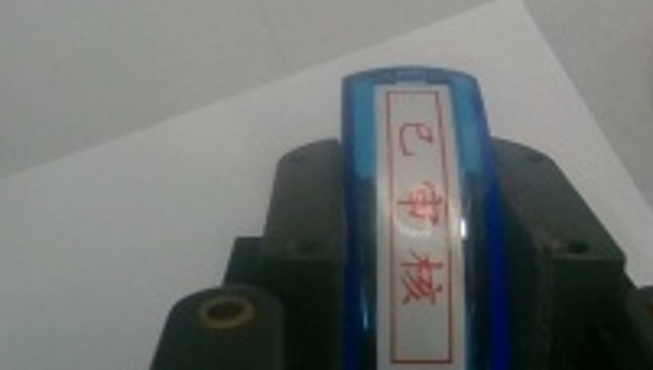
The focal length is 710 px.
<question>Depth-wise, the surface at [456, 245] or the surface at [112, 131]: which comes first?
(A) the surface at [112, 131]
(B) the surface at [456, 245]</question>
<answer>B</answer>
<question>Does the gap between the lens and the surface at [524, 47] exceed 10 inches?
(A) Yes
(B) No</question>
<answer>B</answer>
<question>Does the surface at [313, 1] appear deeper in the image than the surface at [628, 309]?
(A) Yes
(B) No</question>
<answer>A</answer>
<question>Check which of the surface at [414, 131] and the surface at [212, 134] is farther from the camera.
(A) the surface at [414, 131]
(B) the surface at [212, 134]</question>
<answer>B</answer>
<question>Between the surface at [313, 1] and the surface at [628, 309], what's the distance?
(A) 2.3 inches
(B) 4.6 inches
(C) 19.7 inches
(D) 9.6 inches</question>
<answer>B</answer>
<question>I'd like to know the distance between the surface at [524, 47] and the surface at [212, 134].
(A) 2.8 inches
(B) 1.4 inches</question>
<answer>A</answer>
